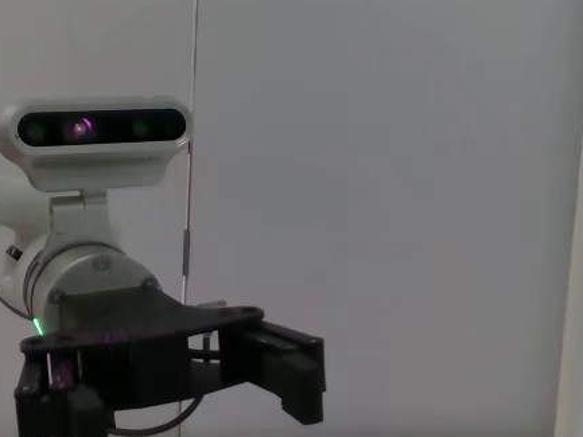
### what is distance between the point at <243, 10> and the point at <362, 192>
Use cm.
19.4 cm.

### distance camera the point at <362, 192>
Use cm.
74.3 cm.

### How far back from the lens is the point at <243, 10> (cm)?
71.0 cm.

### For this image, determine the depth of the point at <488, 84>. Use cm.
74.2 cm.

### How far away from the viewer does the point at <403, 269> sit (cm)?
75.3 cm.

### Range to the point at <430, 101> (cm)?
73.7 cm.

